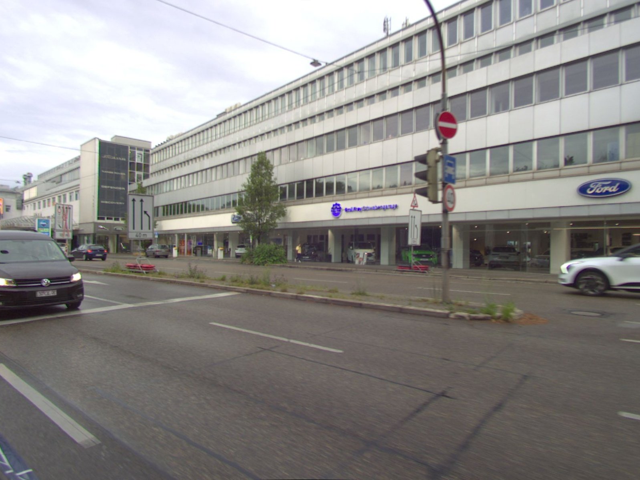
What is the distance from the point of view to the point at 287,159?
121 ft

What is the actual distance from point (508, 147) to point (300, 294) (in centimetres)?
1950

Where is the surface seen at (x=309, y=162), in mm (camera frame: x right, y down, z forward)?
(-971, -6488, 34426)

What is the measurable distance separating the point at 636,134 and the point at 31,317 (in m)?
23.6

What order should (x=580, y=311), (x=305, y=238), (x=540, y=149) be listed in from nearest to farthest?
(x=580, y=311)
(x=540, y=149)
(x=305, y=238)

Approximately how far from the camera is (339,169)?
31.8m

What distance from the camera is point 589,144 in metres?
22.4

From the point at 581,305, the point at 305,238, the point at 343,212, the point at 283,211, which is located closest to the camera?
the point at 581,305

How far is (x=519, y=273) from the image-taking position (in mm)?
22021

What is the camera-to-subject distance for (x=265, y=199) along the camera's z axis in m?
34.1

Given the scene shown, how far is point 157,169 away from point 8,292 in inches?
2661

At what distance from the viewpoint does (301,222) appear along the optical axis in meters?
35.0

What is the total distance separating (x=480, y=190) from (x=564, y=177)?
418 cm

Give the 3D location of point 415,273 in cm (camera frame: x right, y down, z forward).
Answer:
(532, 180, 2239)

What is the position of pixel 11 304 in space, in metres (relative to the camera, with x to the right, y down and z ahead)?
(-6.22, 1.27, 7.88)

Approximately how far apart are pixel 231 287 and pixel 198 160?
50725mm

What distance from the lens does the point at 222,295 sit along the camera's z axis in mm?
11262

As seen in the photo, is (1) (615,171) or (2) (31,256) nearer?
(2) (31,256)

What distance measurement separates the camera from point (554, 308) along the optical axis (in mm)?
9051

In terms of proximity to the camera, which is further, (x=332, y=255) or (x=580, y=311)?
(x=332, y=255)

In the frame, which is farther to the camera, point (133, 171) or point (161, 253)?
point (133, 171)

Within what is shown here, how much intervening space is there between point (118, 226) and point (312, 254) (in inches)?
1846

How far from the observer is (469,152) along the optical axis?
24293mm
